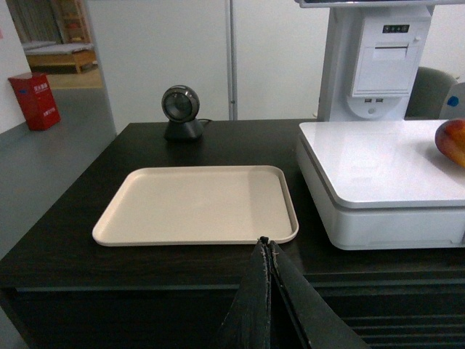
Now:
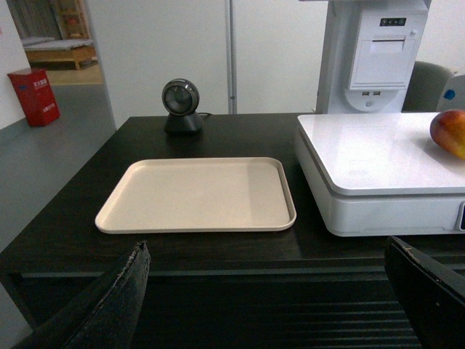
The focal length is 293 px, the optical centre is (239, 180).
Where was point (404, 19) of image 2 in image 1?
[407, 26]
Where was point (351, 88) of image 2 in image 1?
[353, 95]
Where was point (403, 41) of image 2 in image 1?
[406, 48]
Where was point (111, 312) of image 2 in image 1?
on the gripper
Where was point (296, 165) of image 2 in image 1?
[298, 173]
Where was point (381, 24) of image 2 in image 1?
[384, 31]
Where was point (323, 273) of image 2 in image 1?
[327, 288]
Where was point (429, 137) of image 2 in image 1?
[433, 146]
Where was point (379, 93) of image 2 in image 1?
[382, 100]
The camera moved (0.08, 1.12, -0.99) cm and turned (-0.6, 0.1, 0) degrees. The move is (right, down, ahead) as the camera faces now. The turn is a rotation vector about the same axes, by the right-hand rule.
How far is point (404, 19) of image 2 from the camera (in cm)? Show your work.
Same point in image 1: (407, 26)
Lens distortion: small
Without the rotation = (407, 26) rotated by (0.6, -0.1, 0) degrees = (407, 22)
Disparity in x = 407 - 404 = 3 px, too small to triangulate
Depth ≈ 54.1 cm
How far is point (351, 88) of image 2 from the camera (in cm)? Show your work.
Same point in image 1: (353, 95)
Lens distortion: small
Without the rotation = (353, 95) rotated by (0.6, -0.1, 0) degrees = (353, 92)
Disparity in y = 92 - 88 = 4 px, too small to triangulate
Depth ≈ 60.1 cm
